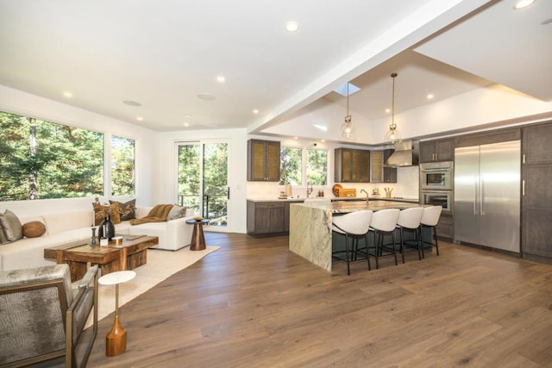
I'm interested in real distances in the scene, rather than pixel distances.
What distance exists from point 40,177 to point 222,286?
4.01 meters

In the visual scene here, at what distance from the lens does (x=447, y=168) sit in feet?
18.1

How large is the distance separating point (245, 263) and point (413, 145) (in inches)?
216

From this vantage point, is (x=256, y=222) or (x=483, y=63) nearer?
(x=483, y=63)

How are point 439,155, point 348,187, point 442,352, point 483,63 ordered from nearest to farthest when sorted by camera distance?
point 442,352 < point 483,63 < point 439,155 < point 348,187

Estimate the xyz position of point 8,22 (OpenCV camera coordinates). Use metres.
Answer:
(-2.56, -1.54, 2.29)

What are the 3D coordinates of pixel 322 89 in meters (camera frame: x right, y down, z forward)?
(0.66, -1.36, 3.44)

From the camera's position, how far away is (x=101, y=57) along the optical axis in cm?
291

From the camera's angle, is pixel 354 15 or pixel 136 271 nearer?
pixel 354 15

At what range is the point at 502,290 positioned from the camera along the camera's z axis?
301 centimetres

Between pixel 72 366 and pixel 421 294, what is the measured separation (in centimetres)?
333

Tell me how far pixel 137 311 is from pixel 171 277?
913 millimetres

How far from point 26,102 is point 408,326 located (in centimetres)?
638

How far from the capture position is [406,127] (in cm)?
622

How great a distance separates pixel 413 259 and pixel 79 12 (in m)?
5.48

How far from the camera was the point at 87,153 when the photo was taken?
203 inches

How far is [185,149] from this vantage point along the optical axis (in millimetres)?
6922

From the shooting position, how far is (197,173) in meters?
6.80

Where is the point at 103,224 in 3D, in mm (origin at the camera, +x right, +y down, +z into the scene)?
(-2511, 589, 3492)

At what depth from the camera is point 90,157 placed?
17.2ft

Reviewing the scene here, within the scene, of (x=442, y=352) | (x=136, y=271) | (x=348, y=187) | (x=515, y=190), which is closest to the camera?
(x=442, y=352)

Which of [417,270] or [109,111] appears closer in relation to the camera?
[417,270]

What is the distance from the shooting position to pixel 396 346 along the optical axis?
1994mm
